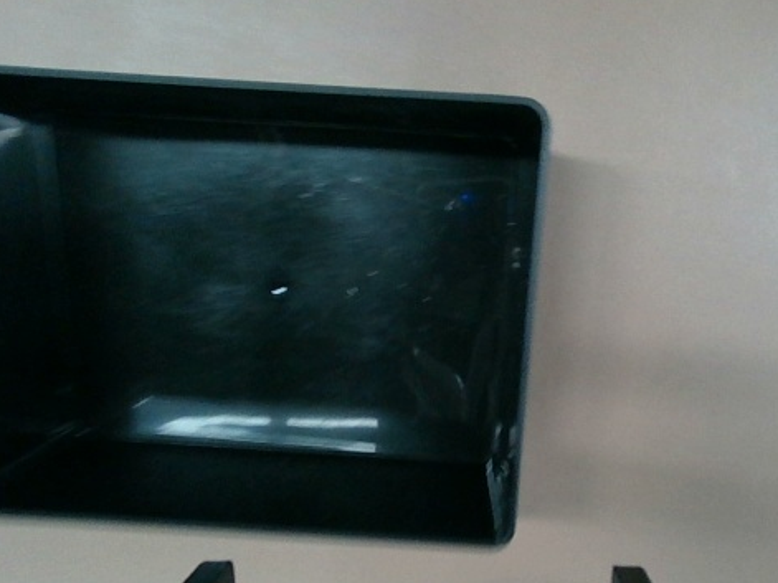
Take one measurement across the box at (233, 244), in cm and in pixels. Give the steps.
Real size ~ 24.3 cm
Endpoints: (218, 524), (243, 83)
Size in pixels = sqrt((243 - 218)**2 + (524 - 83)**2) = 442 px
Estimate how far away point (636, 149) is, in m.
0.400
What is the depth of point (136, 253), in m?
0.423
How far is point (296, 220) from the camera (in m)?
0.414
